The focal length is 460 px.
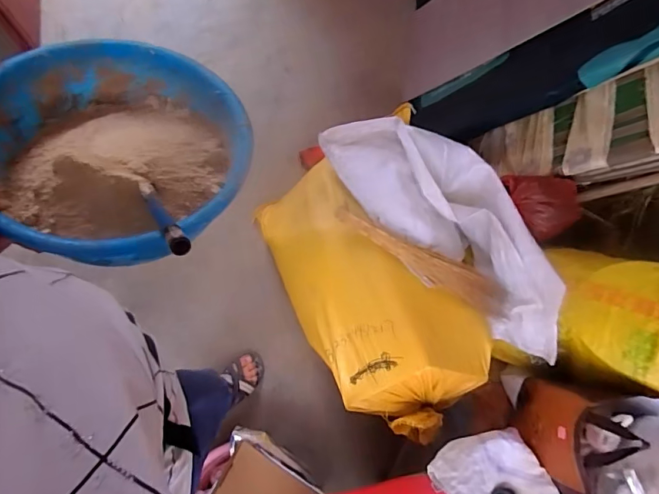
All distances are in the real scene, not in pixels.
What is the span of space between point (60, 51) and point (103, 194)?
22.7 cm

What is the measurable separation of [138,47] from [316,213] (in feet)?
1.972

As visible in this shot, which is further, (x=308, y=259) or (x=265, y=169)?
(x=265, y=169)

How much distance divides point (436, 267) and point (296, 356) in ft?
1.614

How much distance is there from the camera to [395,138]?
120.4 cm

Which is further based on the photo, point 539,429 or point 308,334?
point 308,334

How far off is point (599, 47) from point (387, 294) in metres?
0.753

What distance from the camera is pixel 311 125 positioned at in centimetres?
149.3

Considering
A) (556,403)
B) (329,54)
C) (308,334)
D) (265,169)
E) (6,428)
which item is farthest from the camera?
(329,54)

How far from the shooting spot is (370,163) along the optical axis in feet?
3.973

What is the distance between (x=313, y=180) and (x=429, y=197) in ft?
1.014

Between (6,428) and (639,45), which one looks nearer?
(6,428)

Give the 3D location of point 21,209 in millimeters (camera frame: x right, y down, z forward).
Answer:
(-408, -50, 591)

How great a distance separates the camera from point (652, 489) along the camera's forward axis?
2.785 feet

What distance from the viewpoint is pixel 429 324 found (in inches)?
44.84

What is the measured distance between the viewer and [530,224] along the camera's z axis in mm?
1204

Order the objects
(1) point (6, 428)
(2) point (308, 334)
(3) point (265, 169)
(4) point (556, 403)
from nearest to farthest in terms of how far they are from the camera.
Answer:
1. (1) point (6, 428)
2. (4) point (556, 403)
3. (2) point (308, 334)
4. (3) point (265, 169)

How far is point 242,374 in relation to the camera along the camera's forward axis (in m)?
1.334

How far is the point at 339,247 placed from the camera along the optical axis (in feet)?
3.745

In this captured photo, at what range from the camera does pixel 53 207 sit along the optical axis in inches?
23.30

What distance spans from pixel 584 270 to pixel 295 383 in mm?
811

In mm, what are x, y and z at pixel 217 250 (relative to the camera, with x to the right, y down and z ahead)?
(-364, 10, 1481)

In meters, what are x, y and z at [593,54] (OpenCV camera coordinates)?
(0.618, -0.450, 1.103)
